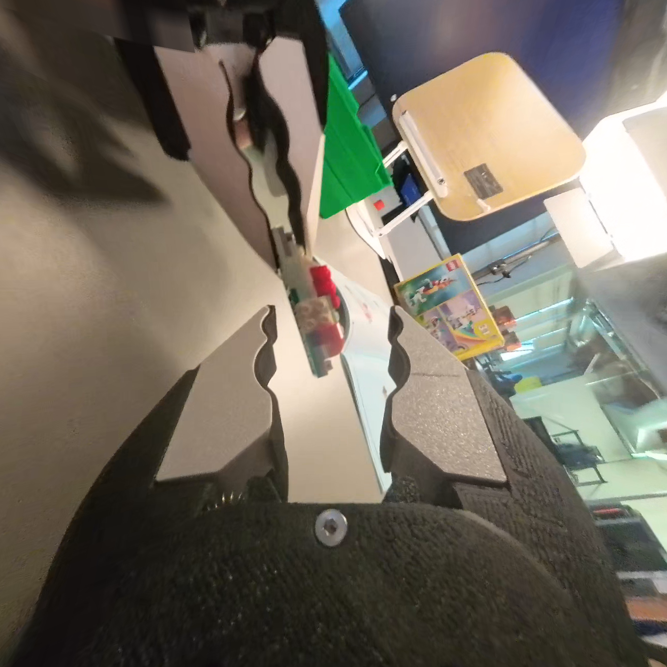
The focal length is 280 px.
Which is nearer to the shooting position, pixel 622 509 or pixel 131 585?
pixel 131 585

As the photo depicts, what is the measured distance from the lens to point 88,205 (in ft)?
0.42

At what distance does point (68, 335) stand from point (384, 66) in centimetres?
160.5

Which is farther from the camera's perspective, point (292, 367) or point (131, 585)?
point (292, 367)

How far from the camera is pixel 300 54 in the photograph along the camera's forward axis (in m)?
0.13

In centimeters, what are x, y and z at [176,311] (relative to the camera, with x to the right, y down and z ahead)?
(-8.1, -1.1, 14.4)

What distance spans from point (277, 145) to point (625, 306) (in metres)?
5.57

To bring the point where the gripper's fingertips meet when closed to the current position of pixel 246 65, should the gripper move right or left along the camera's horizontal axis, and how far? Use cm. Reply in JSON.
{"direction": "left", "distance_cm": 4.5}

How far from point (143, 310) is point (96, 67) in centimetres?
16.0

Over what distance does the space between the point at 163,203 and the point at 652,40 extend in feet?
6.80

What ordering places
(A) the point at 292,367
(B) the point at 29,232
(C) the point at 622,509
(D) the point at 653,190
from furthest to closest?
(C) the point at 622,509, (D) the point at 653,190, (A) the point at 292,367, (B) the point at 29,232

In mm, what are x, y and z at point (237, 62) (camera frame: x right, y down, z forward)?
(-49, -137, 142)

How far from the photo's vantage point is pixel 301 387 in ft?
0.67

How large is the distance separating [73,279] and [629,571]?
2.22 meters

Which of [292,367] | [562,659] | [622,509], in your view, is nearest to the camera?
[562,659]

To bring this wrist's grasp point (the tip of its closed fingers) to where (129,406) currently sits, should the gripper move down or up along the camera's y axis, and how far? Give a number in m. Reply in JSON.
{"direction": "down", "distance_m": 0.042}

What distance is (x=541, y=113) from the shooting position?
49.6 cm

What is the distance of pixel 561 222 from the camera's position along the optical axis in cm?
64.6

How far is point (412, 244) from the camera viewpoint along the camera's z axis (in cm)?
391.7

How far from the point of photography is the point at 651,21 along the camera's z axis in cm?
111.8

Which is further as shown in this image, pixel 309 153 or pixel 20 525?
pixel 309 153

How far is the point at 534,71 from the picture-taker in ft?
4.22

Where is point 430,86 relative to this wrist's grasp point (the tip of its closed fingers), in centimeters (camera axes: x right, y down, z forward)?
(20.0, -49.5, 42.4)

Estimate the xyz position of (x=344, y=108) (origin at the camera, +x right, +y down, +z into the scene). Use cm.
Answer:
(1.1, -23.0, 28.7)

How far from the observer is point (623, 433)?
4715 mm

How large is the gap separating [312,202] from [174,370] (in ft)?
0.35

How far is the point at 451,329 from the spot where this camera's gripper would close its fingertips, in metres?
0.42
